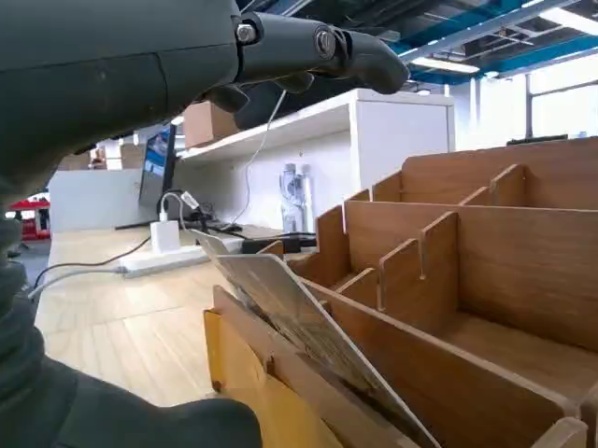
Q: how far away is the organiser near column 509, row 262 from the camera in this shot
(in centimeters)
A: 17.1 cm.
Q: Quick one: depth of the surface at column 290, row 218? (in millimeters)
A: Looks like 1031 mm.
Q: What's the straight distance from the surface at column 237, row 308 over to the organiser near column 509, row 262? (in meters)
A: I get 0.124 m.
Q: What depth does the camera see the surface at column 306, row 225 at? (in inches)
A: I'd say 39.5 in.
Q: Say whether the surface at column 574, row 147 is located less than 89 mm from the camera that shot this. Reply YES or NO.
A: NO
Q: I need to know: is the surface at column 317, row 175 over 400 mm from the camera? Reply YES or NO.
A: YES
